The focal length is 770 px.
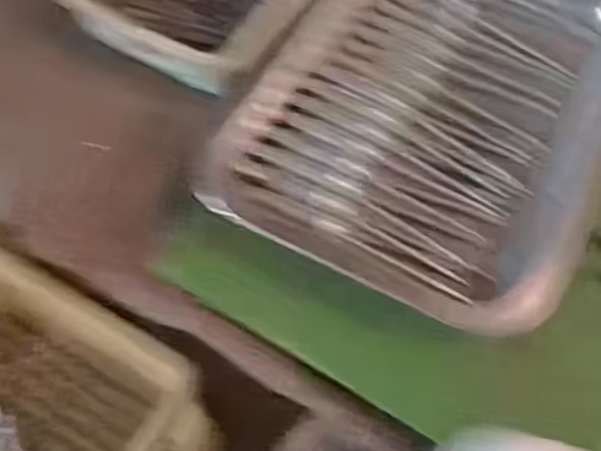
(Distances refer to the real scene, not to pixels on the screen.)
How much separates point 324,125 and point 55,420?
661 millimetres

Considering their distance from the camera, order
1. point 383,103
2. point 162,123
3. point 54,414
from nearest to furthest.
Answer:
point 383,103 → point 162,123 → point 54,414

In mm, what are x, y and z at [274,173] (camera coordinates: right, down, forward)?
(-14, -28, 406)

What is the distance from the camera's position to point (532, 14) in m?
0.48

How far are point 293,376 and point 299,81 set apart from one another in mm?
160

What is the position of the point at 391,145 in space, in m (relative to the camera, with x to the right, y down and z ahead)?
(0.051, -0.045, 0.426)

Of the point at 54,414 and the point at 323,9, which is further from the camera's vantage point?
the point at 54,414

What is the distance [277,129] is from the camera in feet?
1.36

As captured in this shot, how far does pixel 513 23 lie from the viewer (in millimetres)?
484

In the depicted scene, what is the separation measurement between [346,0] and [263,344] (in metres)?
0.21

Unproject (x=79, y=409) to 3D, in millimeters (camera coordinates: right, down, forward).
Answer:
(-259, 217, 950)

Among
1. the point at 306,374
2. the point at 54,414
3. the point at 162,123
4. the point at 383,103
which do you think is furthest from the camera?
the point at 54,414

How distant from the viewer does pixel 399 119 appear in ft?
1.42

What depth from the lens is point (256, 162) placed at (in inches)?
15.99

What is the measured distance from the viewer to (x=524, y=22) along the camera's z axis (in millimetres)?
482

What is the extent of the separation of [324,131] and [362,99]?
1.26 inches

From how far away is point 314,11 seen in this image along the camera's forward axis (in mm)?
445

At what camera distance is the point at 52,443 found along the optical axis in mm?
927

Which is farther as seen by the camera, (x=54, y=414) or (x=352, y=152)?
(x=54, y=414)

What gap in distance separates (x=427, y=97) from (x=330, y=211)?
9.7cm

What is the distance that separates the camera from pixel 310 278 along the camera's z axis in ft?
1.37

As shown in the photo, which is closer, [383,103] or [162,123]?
[383,103]

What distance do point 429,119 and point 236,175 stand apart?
119mm
